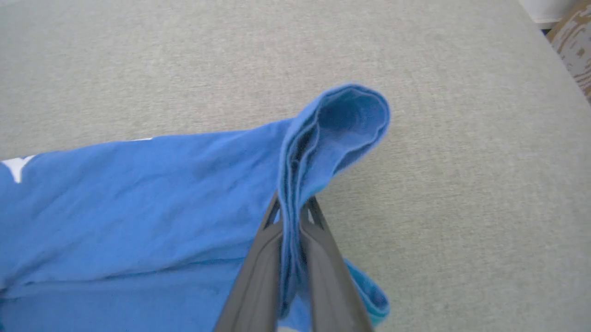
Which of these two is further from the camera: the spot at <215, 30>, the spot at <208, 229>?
The spot at <215, 30> is further away.
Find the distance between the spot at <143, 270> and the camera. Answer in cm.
Maybe 14.4 cm.
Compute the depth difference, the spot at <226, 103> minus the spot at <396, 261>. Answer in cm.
That's about 3.8 cm.
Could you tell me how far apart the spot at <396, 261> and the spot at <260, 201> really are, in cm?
approx 9.8 cm
